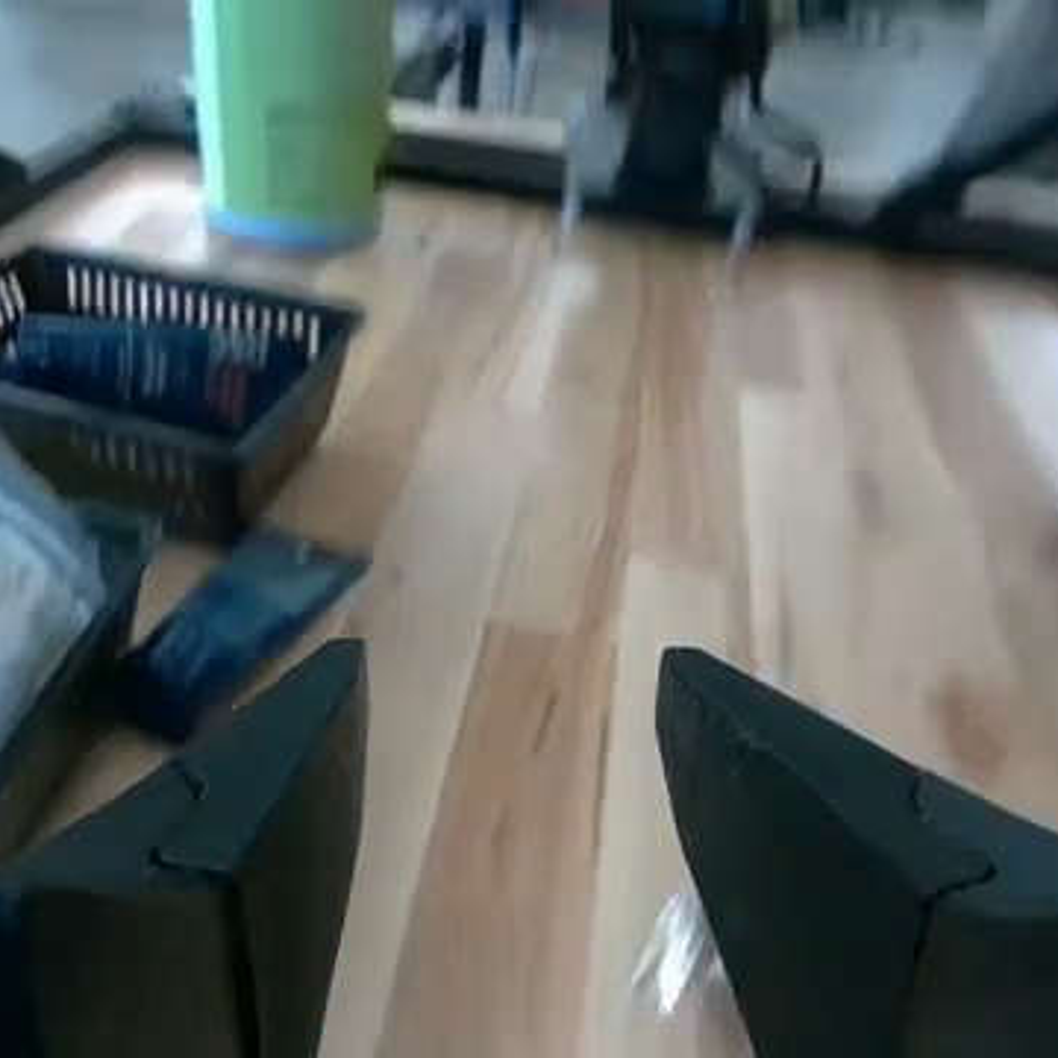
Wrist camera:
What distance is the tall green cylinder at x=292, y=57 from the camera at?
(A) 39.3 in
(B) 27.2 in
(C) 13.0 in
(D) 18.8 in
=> (D)
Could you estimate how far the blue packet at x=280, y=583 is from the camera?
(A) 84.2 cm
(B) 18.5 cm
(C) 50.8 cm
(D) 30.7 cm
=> (D)
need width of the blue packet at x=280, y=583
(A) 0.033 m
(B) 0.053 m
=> (A)
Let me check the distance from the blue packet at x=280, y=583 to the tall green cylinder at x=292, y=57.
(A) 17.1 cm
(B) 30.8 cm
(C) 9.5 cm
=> (B)
